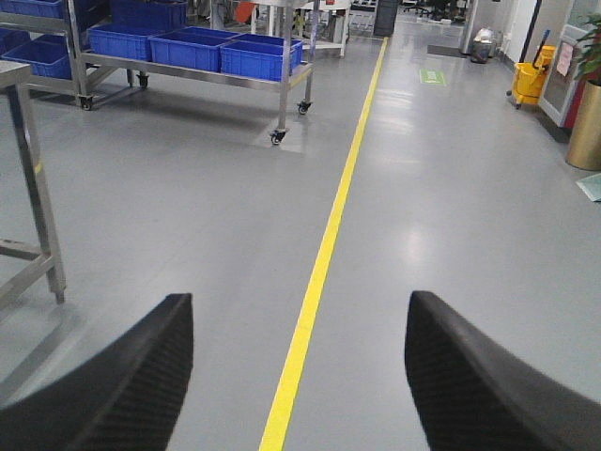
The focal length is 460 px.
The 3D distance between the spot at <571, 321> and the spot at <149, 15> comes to 3.2 metres.
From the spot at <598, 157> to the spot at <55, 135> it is 3.5 metres.
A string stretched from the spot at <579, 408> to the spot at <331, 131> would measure 3.4 metres.
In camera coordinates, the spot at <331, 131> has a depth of 3.4 metres.
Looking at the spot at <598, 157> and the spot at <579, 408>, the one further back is the spot at <598, 157>.
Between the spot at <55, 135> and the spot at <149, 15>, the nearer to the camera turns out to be the spot at <55, 135>.
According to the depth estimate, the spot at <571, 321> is 1.7 metres from the camera.
